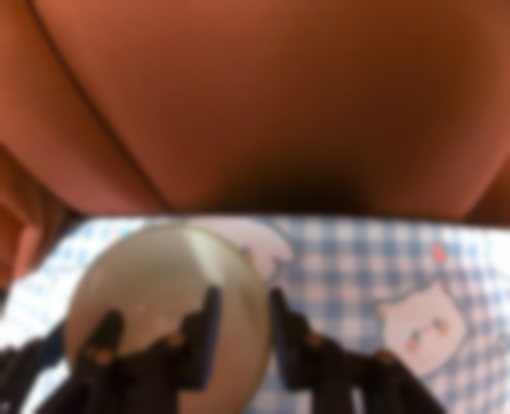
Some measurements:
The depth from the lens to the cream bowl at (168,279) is 141 mm.
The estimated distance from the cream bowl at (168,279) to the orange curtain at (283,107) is 130 mm.
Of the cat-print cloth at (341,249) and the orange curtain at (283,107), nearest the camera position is the orange curtain.
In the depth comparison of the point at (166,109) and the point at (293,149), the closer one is the point at (166,109).
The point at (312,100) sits 126 mm from the camera.
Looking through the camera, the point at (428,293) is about 155 mm away.
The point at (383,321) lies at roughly 147 mm from the camera.
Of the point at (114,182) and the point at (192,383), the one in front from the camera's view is the point at (192,383).
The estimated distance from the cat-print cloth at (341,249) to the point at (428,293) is 95 mm.
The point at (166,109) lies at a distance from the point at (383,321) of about 217 mm.
